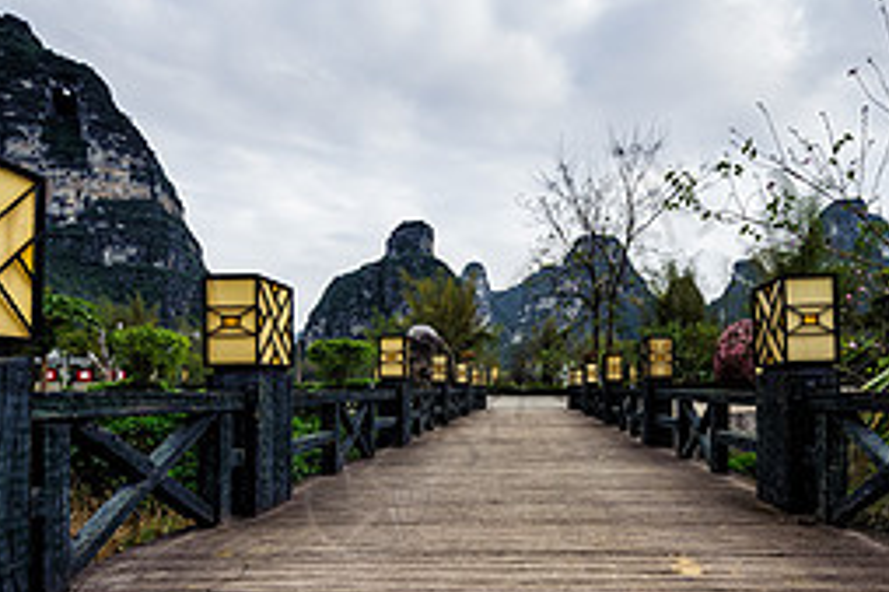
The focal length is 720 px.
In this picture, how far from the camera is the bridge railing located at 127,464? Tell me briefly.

Measured from the camera, the bridge railing located at 127,464 is 2.33 m away.

